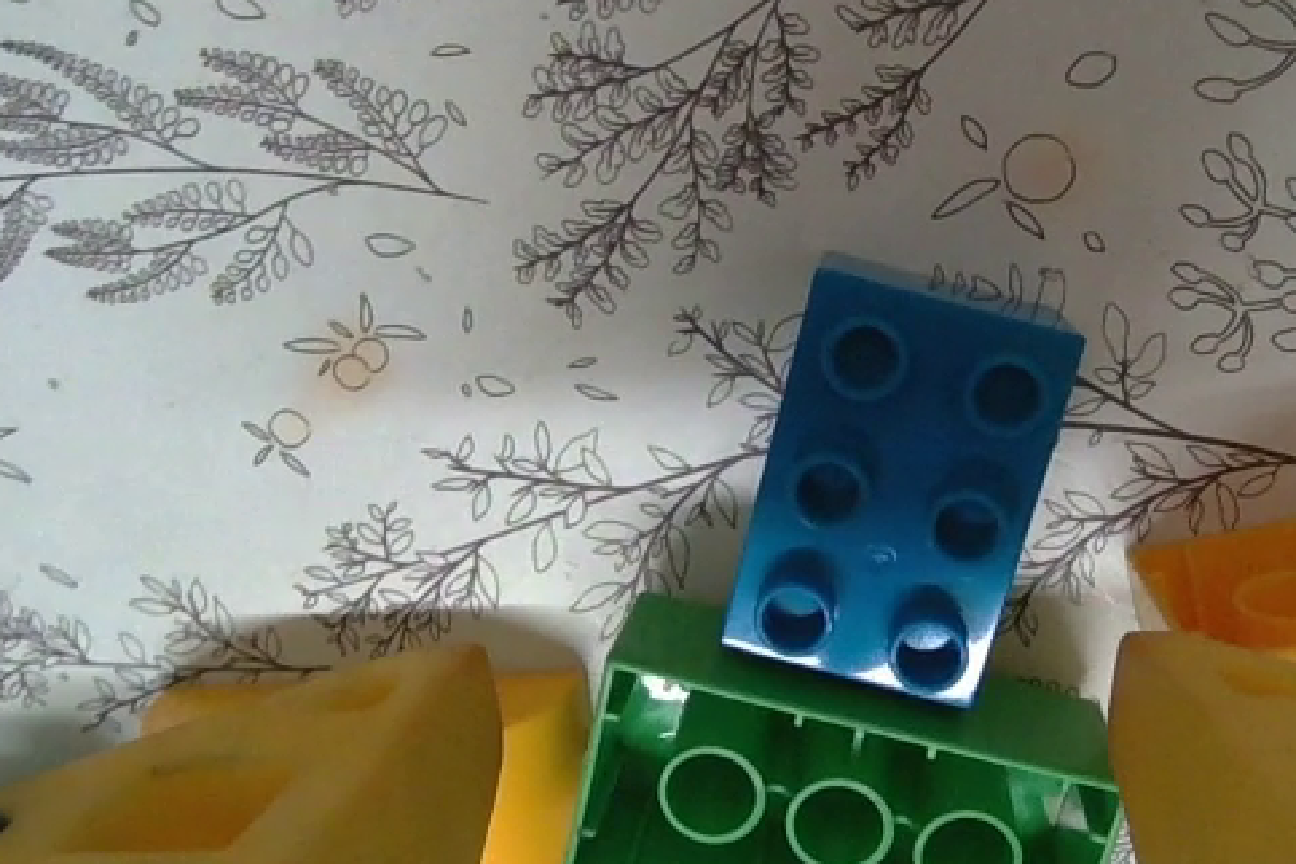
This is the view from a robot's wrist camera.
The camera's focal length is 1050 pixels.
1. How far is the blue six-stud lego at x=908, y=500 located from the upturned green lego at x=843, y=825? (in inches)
1.7
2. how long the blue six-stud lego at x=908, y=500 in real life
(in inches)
1.9
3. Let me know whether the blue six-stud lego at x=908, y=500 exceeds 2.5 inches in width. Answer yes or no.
No
